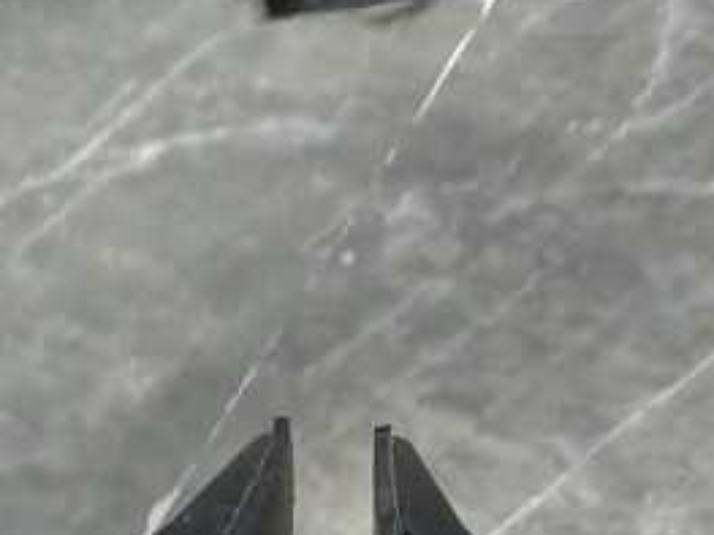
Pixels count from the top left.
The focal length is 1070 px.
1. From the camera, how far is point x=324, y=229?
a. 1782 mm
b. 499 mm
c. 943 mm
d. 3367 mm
b.
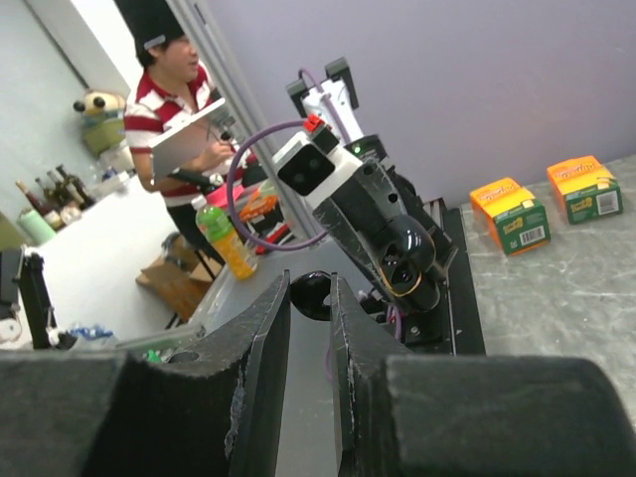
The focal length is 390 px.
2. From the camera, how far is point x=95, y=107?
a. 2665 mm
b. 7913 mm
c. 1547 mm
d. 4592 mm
a.
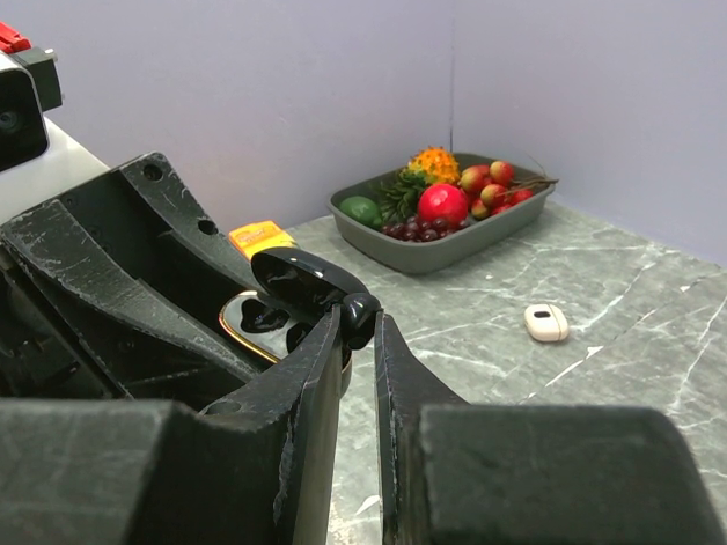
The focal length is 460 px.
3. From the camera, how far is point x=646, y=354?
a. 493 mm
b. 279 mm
a.
